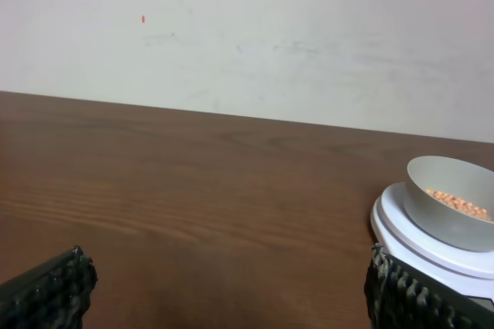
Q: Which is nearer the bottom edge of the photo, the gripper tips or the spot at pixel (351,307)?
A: the spot at pixel (351,307)
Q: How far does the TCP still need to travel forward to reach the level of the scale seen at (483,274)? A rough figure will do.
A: about 131 mm
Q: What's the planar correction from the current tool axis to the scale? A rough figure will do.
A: 234 mm right, 140 mm down
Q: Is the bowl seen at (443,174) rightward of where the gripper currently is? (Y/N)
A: Y
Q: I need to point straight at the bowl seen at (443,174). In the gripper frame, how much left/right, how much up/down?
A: 249 mm right, 91 mm down
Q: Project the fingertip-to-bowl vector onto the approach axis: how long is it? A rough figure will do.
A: about 238 mm
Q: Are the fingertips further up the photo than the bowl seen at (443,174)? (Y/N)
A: N
